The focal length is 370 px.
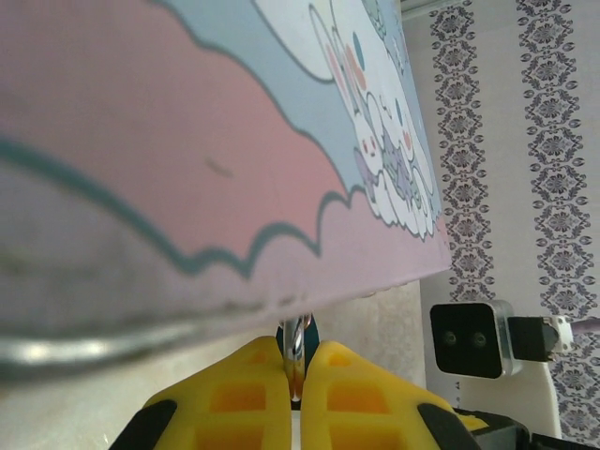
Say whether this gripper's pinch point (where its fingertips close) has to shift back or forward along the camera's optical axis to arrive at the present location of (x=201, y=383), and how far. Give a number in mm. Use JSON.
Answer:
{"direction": "back", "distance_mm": 23}

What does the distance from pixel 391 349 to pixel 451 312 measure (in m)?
0.203

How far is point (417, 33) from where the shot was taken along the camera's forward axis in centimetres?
66.5

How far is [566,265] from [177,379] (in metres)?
0.622

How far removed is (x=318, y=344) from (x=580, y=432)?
0.678m

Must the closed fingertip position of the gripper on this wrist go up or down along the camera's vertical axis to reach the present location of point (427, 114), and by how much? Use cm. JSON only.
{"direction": "up", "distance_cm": 23.7}

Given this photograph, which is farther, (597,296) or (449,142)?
(449,142)

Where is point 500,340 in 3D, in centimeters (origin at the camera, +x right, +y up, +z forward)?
(11.2, -6.1, 19.8)

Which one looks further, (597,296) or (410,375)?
(597,296)

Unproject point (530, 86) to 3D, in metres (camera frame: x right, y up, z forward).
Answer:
(0.379, 0.227, 0.585)

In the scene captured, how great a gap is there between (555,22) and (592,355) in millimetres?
511

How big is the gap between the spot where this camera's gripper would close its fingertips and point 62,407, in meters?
0.067

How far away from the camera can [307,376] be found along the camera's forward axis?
7.4cm

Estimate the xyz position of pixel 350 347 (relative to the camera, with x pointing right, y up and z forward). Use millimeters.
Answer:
(45, -96, 296)

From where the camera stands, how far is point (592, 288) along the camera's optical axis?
1.774 feet

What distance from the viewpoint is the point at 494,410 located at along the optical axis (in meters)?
0.206

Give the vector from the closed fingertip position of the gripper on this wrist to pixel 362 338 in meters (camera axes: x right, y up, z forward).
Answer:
(0.059, -0.063, 0.230)

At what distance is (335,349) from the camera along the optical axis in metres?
0.086

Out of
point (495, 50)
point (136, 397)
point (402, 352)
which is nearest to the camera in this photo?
point (136, 397)

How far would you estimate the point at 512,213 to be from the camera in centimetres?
59.2

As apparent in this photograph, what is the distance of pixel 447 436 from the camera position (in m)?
0.055

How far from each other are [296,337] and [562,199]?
25.19 inches

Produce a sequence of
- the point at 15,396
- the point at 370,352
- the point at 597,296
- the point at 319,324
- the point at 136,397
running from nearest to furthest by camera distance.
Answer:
the point at 15,396
the point at 136,397
the point at 319,324
the point at 370,352
the point at 597,296

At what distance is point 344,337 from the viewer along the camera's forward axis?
285 millimetres

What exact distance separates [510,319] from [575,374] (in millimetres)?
489

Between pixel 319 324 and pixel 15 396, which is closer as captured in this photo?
pixel 15 396

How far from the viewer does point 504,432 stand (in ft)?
0.515
